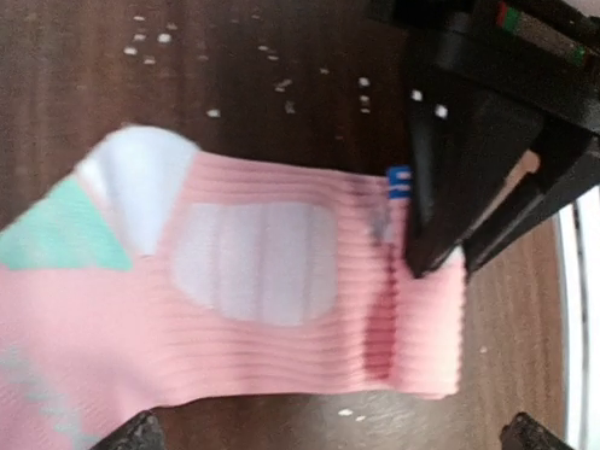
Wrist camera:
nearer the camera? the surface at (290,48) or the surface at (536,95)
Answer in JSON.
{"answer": "surface at (536,95)"}
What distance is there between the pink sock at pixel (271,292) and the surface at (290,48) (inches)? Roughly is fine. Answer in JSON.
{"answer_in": 4}
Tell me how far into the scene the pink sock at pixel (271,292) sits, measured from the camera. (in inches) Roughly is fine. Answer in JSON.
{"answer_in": 6}
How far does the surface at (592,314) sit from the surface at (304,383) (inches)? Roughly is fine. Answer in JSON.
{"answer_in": 7}
